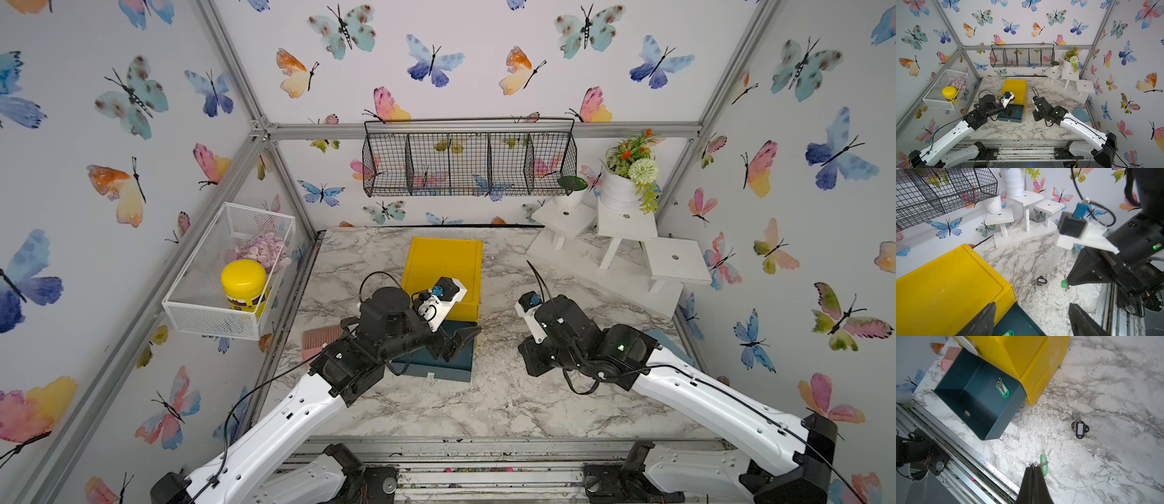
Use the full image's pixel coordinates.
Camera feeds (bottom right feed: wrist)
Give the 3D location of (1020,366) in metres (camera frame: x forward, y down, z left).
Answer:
(0.146, -0.076, 0.015)

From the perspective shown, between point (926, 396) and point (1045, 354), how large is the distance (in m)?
0.532

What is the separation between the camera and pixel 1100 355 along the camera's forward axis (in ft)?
1.001

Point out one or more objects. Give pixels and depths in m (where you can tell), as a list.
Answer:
- teal drawer (977,405): 0.252 m
- green-tagged keys (1044,466)
- black-tagged keys (1079,427): 0.274 m

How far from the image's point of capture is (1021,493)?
0.064 meters

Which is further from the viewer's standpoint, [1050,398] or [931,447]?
[931,447]

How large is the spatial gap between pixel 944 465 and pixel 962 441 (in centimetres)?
8.9

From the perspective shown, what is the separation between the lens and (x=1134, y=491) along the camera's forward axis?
0.764ft

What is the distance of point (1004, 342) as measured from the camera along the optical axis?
0.329 feet

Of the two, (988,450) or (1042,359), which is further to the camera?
(988,450)

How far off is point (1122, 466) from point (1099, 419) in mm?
124

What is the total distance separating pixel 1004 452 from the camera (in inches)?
11.99

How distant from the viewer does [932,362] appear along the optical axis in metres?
0.479

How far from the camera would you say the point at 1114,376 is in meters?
0.287

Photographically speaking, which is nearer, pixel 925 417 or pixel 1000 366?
pixel 1000 366

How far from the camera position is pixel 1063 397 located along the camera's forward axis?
30.2 centimetres

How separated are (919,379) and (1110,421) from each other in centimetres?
82.8

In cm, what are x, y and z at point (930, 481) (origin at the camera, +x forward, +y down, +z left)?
(32.4, 19.9, 34.5)
